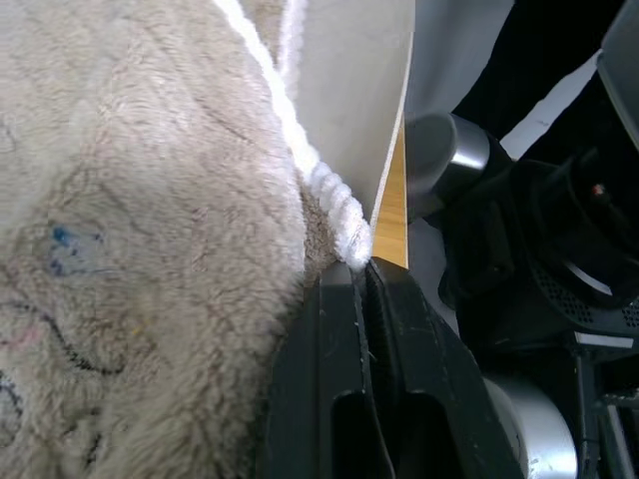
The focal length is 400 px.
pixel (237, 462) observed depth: 6.2 centimeters
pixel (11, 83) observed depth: 10.5 centimeters
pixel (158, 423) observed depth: 6.8 centimeters
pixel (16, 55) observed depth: 10.9 centimeters
